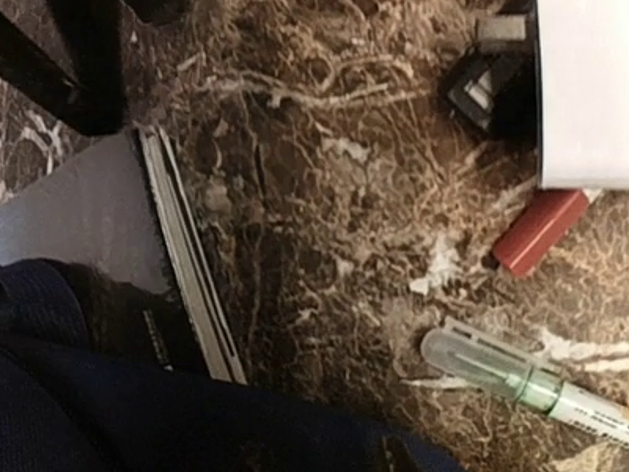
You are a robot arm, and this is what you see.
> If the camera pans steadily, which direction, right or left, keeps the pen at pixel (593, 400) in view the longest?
right
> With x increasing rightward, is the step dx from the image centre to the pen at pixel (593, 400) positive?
yes
